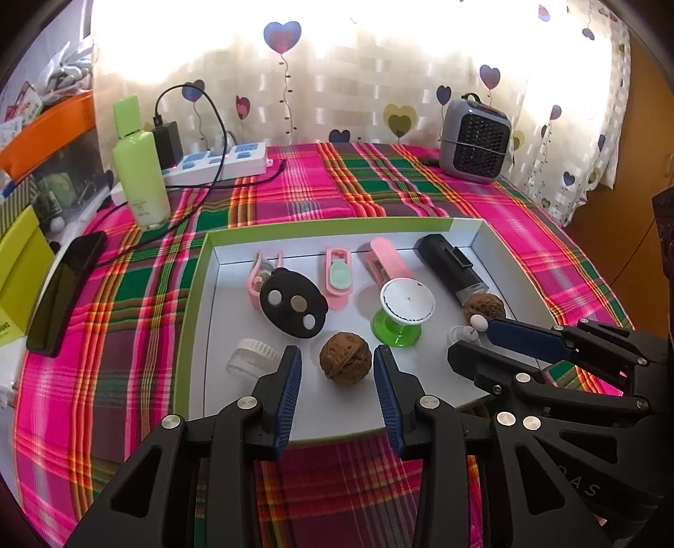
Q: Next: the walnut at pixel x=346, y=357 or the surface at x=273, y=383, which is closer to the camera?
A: the surface at x=273, y=383
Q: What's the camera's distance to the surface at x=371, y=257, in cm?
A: 19.9 centimeters
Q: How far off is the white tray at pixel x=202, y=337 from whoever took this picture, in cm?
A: 14.5 centimeters
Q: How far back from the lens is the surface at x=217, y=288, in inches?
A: 7.2 inches
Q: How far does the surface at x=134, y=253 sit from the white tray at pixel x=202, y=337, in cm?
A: 15.5 centimeters
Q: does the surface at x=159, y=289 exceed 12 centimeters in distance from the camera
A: yes
